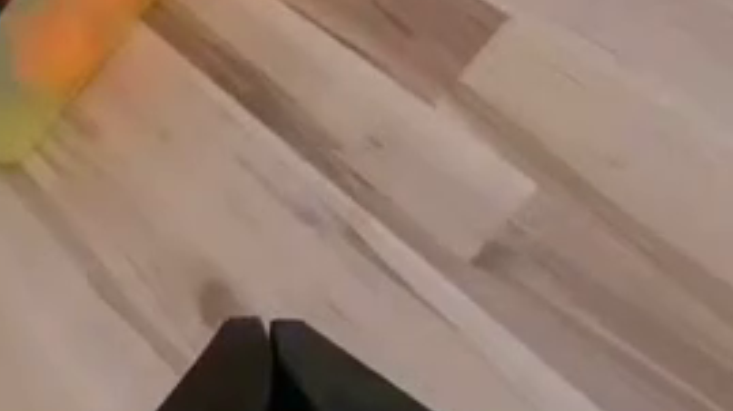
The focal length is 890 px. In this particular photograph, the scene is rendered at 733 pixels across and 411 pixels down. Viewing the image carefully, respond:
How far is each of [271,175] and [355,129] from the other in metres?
0.038

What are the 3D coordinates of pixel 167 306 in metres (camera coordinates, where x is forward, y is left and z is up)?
(0.346, 0.080, -0.040)

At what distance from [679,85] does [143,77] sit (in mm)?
213

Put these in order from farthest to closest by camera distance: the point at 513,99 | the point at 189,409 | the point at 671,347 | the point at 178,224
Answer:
the point at 178,224 → the point at 513,99 → the point at 671,347 → the point at 189,409

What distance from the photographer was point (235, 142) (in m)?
0.360

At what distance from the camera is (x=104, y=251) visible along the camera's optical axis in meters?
0.364

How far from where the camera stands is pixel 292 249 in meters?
0.336

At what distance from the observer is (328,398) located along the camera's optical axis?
0.082m

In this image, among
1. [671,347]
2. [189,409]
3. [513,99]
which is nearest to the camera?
[189,409]

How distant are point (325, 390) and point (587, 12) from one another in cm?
26.9

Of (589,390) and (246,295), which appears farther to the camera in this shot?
(246,295)

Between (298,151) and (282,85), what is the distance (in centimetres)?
3.1

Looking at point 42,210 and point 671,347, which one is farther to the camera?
point 42,210

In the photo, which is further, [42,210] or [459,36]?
[42,210]

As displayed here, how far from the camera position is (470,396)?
0.986 feet

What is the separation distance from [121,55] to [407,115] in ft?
0.468

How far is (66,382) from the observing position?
350 mm

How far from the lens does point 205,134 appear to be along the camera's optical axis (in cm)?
36.5

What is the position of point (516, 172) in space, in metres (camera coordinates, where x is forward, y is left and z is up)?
(0.319, -0.049, 0.011)

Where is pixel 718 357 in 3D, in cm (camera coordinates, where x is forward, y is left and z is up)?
(28.3, -10.0, -4.5)

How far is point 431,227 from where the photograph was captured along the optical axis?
32.2cm

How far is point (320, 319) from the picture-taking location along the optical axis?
325 mm
